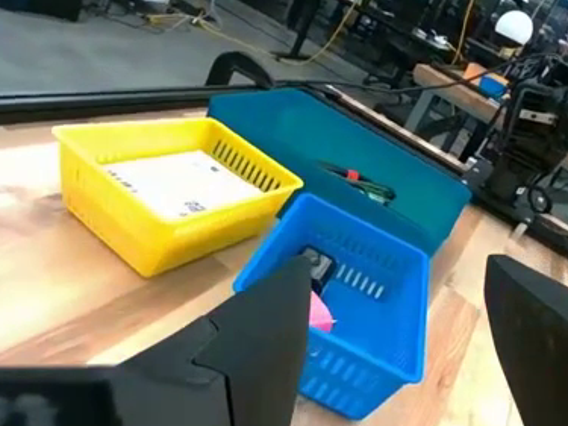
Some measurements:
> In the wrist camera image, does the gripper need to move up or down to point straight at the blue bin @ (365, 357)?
down
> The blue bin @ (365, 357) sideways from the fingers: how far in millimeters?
left by 6 millimeters
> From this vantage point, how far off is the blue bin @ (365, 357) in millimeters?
260 millimeters
